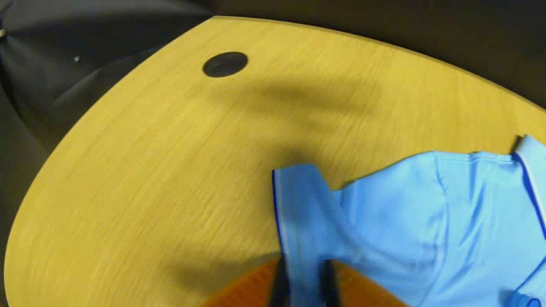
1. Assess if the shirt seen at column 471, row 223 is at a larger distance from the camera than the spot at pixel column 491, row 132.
Nope
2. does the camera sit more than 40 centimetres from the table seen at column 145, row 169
Nope
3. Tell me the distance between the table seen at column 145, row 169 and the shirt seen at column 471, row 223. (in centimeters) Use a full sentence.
distance from the table seen at column 145, row 169 to the shirt seen at column 471, row 223 is roughly 27.8 centimetres
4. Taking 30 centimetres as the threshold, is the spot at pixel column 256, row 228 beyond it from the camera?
Nope
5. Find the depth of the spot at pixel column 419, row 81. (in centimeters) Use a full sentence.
The camera is separated from the spot at pixel column 419, row 81 by 21.7 centimetres.
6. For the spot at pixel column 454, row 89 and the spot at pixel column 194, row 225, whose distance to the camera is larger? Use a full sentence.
For the spot at pixel column 454, row 89 versus the spot at pixel column 194, row 225, the deeper object is the spot at pixel column 454, row 89.
